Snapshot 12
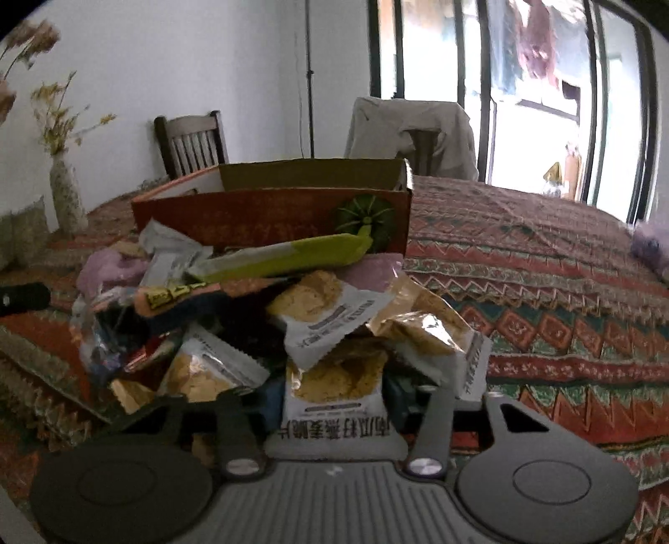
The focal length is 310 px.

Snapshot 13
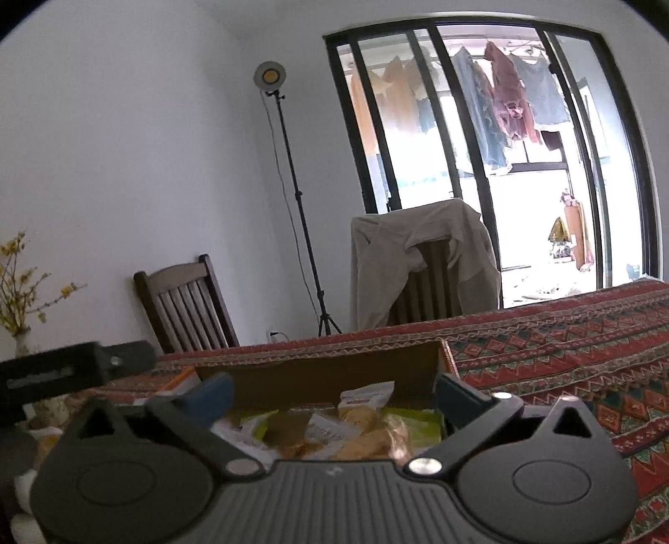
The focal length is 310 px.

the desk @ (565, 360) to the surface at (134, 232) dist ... 110.2cm
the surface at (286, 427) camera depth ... 33.1cm
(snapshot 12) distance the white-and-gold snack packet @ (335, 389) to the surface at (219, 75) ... 150.4cm
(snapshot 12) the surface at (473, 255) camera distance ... 30.4cm
